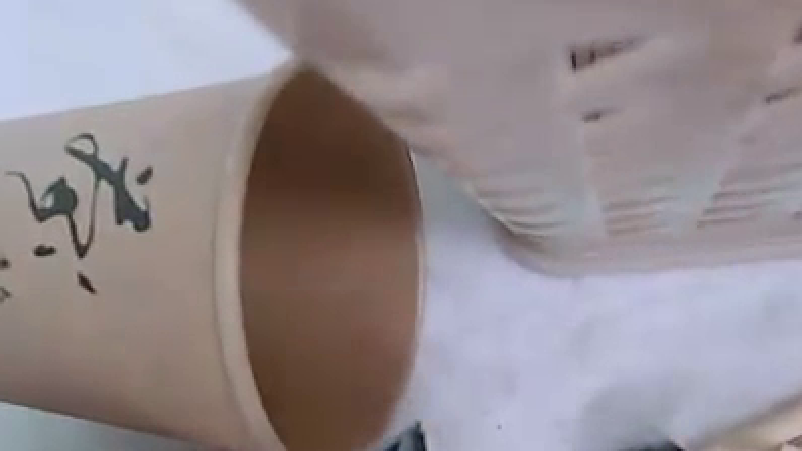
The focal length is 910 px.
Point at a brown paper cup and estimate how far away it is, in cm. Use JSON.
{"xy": [186, 264], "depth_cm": 12.8}
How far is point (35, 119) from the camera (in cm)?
15.8
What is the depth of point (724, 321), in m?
0.185
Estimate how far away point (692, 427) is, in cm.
18.4
